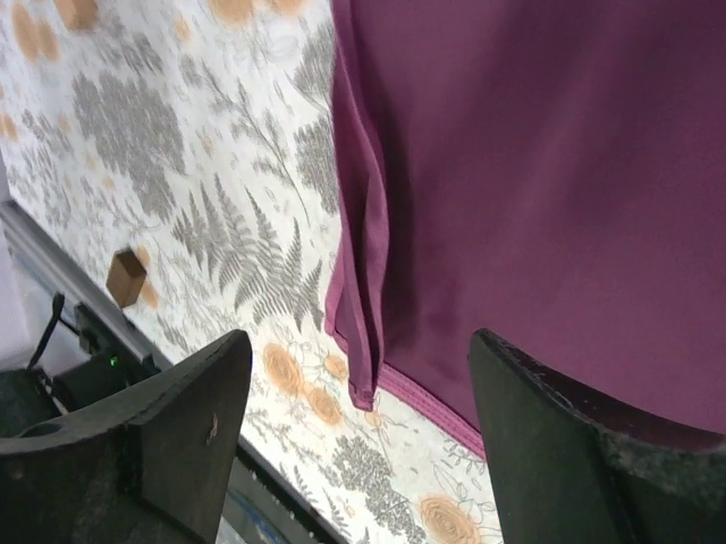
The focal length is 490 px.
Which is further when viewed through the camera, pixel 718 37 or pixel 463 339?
pixel 463 339

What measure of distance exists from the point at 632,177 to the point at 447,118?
73mm

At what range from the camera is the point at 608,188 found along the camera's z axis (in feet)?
0.562

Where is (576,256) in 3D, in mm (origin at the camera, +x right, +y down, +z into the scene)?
(82, -6, 187)

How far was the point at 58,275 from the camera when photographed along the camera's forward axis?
1.913ft

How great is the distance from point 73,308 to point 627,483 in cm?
64.2

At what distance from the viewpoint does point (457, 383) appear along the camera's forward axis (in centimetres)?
24.5

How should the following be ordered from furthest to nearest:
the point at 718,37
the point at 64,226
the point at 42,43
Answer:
the point at 64,226
the point at 42,43
the point at 718,37

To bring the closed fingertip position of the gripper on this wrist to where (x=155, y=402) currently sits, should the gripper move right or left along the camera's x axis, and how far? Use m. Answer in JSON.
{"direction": "left", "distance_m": 0.036}

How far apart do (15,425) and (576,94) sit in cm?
50.3

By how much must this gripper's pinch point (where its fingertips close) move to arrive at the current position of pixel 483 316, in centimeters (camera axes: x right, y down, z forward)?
(5.6, 0.0, 7.4)

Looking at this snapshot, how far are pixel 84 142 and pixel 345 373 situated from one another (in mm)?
307

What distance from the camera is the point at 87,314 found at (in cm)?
54.6

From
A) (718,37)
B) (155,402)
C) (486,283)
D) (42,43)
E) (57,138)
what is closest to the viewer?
(155,402)

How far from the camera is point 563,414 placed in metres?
0.081

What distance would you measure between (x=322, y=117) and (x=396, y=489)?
0.757 feet

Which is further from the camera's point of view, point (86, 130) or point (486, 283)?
point (86, 130)

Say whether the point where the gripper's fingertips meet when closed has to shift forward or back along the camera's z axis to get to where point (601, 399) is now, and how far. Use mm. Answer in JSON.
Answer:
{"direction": "back", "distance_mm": 60}

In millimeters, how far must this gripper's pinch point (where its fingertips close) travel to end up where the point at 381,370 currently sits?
128

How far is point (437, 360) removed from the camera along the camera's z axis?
249 millimetres

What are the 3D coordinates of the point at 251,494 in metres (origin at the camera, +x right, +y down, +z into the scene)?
(-0.105, 0.210, 0.458)

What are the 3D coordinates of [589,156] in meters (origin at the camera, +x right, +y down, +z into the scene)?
(0.079, -0.040, 0.171)

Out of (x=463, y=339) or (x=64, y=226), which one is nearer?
(x=463, y=339)

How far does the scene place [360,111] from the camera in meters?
0.214

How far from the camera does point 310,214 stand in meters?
0.273

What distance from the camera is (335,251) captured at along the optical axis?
270 mm

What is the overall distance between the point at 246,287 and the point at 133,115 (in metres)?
0.151
